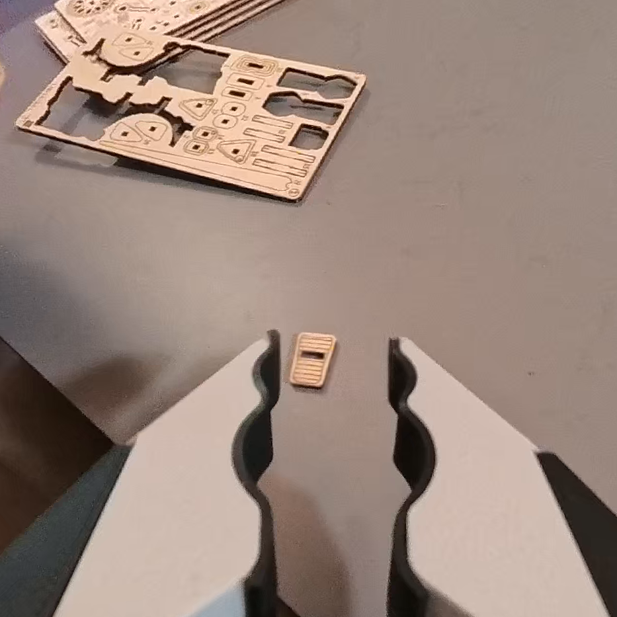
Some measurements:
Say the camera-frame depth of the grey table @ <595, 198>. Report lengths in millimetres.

Depth: 231 millimetres.

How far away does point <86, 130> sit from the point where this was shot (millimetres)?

About 321 millimetres.

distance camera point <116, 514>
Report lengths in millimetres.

78 millimetres, roughly.

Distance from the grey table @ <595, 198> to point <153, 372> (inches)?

They're about 7.8 inches apart.

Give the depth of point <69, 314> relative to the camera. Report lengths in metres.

Looks like 0.241 metres.

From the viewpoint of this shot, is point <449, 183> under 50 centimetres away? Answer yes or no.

yes

